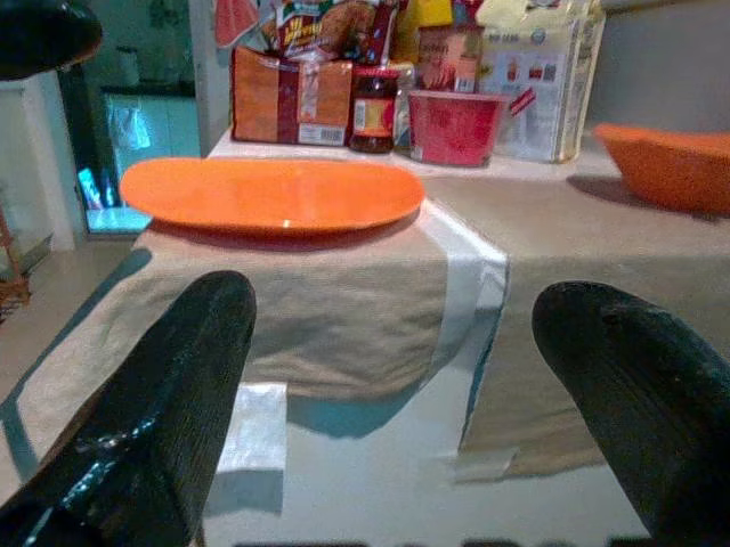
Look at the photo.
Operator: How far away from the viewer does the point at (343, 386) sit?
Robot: Maybe 29.2cm.
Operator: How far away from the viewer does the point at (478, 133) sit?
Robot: Maybe 53.7cm.
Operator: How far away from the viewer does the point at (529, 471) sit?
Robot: Maybe 38.2cm.
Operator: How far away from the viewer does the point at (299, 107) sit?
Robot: Maybe 62.2cm.
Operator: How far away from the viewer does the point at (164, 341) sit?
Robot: Maybe 7.0cm.
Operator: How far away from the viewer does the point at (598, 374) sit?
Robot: Maybe 8.0cm.
